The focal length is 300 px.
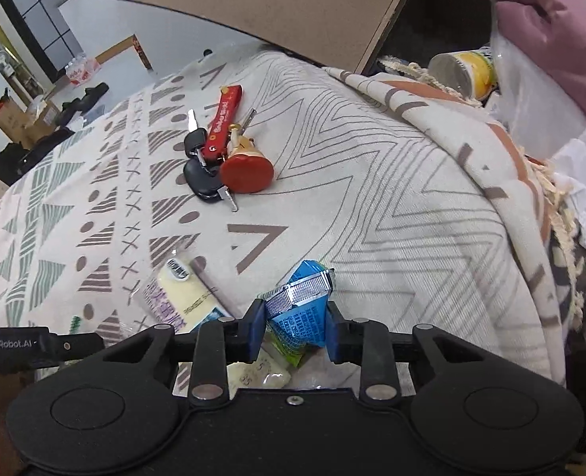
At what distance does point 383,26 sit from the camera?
285 millimetres

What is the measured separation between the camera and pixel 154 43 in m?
1.04

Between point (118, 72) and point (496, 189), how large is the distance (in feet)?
7.40

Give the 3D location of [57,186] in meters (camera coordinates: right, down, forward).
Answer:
(-0.334, -0.072, 0.318)

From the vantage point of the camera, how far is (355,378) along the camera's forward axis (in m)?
0.16

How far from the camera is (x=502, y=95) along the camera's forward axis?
193mm

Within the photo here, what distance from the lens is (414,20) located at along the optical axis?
0.922ft

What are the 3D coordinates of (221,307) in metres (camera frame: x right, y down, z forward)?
(-0.044, 0.043, 0.175)

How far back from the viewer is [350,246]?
0.19 m

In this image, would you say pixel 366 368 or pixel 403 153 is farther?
pixel 403 153

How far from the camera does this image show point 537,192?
0.464ft

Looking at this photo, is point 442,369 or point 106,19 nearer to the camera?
point 442,369

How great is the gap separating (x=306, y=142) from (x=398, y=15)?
9.67 inches

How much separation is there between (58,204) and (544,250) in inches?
19.09

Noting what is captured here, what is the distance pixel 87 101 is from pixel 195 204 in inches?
71.80

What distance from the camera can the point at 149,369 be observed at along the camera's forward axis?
0.06m

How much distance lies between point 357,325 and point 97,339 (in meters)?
0.16

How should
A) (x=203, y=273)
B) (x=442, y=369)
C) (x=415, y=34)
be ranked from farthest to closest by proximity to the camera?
(x=415, y=34), (x=203, y=273), (x=442, y=369)

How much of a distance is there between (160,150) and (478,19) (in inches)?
17.87

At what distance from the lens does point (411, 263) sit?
0.16 m

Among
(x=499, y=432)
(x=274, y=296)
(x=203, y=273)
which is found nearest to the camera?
(x=499, y=432)

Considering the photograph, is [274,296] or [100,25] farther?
[100,25]

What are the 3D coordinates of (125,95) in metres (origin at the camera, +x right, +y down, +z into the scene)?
(-0.957, -0.811, 1.356)
